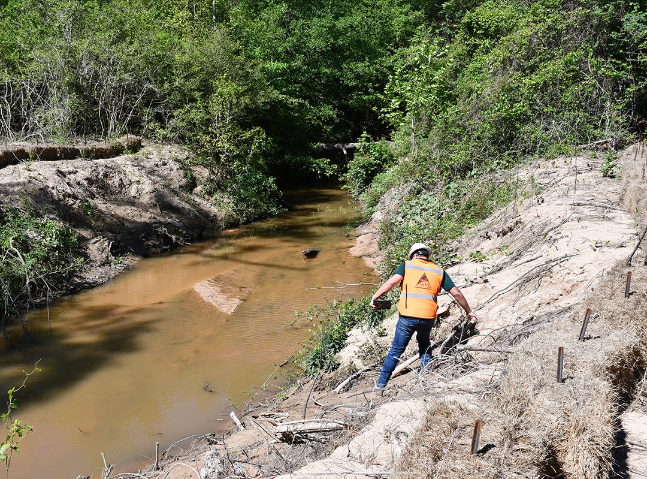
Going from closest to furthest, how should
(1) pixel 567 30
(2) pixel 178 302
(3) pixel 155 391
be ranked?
(3) pixel 155 391 < (2) pixel 178 302 < (1) pixel 567 30

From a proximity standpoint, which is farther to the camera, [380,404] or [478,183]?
[478,183]

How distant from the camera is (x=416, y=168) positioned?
12.7 meters

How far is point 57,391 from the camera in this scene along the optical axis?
6.90m

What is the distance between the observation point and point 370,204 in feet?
50.7

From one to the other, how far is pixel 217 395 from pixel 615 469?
511cm

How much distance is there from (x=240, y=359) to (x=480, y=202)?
5.90 m

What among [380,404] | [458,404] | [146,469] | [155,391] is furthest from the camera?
[155,391]

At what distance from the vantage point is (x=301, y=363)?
7.21 metres

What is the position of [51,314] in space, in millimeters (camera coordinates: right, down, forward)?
(-5509, 1519, 9484)

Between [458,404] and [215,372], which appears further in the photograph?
[215,372]

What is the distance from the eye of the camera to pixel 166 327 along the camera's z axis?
892cm

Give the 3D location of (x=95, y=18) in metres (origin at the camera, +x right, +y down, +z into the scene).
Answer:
(-8.05, -7.79, 16.52)

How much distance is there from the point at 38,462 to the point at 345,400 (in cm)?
372

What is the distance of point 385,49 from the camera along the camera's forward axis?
25969 mm

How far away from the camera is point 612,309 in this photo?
168 inches

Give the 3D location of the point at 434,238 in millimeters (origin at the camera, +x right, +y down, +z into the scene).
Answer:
(2129, -23, 8961)

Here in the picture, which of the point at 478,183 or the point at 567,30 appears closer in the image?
the point at 478,183

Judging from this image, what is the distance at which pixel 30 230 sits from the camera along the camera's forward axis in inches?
416

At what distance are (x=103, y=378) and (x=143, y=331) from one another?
1.60m

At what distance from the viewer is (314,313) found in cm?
920

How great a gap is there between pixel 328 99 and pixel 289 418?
69.4 feet

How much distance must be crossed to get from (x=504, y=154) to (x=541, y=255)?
5.58 metres
